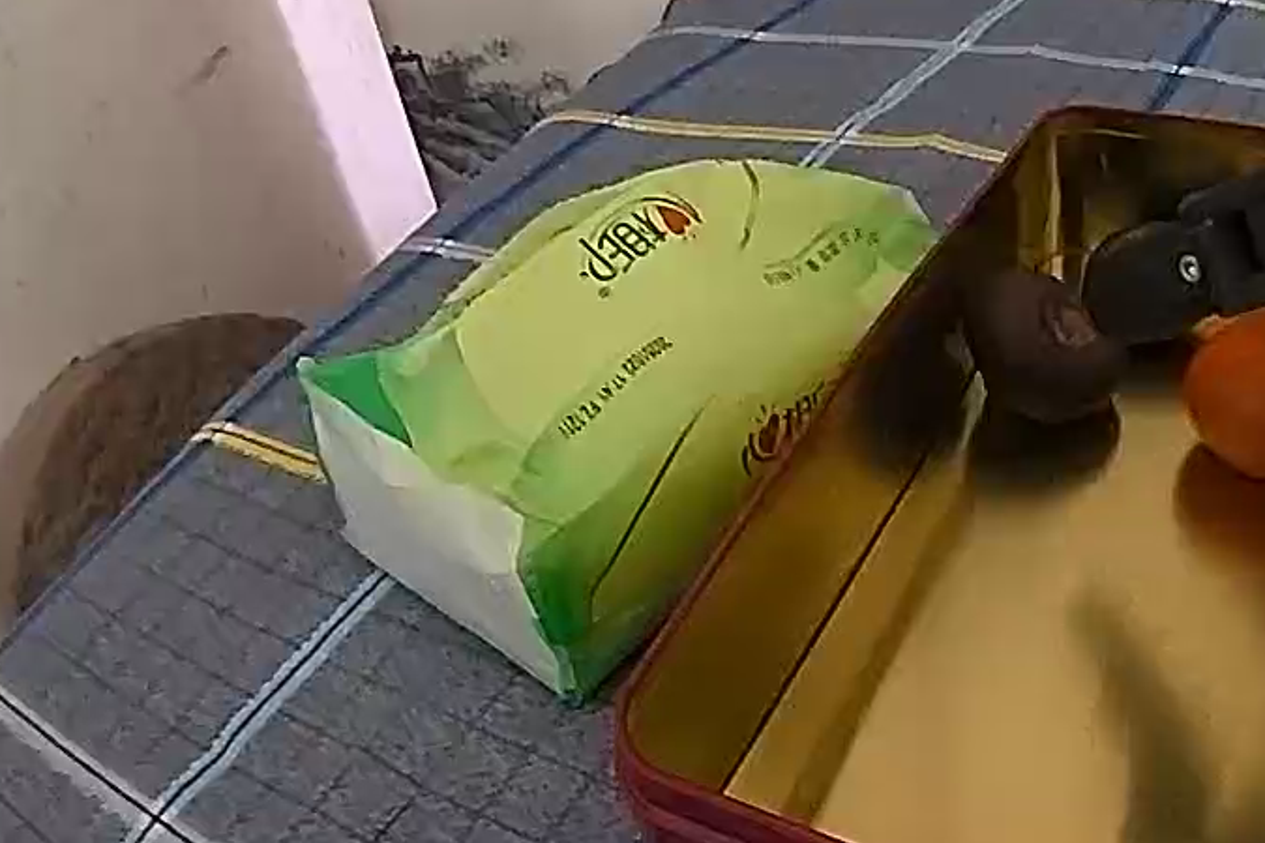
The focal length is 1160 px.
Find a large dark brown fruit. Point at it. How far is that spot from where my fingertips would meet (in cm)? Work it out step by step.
Where the fingertips would meet: pixel (757, 832), depth ≈ 13.1 cm
Large dark brown fruit: pixel (1042, 362), depth ≈ 25.1 cm
Forward = object depth − fingertip depth = 25.1 − 13.1 = 12.0 cm
Right of the fingertips ≈ 6.4 cm
Down from the fingertips ≈ -7.3 cm
Straight-line distance = √(forward² + right² + down²) = √(12.0² + 6.4² + (-7.3)²) = 15.4 cm
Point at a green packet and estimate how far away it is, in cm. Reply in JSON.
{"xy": [542, 463], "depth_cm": 20.4}
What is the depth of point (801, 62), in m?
0.487
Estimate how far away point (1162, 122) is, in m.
0.288
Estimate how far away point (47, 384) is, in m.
0.784
